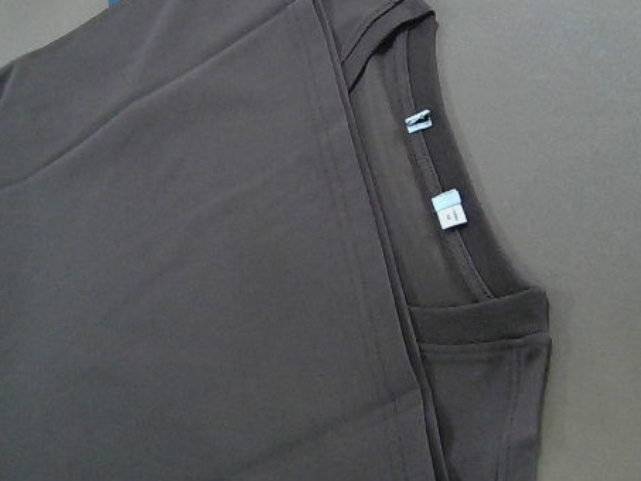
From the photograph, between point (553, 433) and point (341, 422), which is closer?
point (553, 433)

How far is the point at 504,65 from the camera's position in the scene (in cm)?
32.1

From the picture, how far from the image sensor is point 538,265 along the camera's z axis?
0.283 meters

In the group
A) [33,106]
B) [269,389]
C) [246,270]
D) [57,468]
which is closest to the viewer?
[269,389]

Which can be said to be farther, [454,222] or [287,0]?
[287,0]

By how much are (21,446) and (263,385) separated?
18.8 cm

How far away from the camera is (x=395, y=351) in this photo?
30.4 centimetres

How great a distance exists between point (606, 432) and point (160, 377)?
0.786 ft

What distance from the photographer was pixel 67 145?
503 millimetres

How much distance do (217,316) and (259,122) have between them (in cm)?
12.0

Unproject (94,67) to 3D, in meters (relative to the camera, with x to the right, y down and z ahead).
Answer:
(-0.177, -0.136, 0.517)

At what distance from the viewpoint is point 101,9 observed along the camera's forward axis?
540mm

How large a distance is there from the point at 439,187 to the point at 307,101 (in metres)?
0.108

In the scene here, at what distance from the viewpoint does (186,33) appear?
46.7 cm

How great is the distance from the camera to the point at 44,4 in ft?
1.945

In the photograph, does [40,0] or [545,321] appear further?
[40,0]

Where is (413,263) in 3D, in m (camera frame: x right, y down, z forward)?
(0.045, 0.011, 0.314)

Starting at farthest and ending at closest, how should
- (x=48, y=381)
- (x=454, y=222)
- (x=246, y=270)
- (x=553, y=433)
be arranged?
(x=48, y=381) > (x=246, y=270) > (x=454, y=222) > (x=553, y=433)

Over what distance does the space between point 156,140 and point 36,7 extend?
0.257 metres

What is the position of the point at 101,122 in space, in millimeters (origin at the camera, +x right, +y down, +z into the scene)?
(-162, -88, 489)

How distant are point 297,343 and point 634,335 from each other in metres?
0.159

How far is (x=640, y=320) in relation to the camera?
0.834ft

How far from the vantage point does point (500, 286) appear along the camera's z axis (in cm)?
28.7
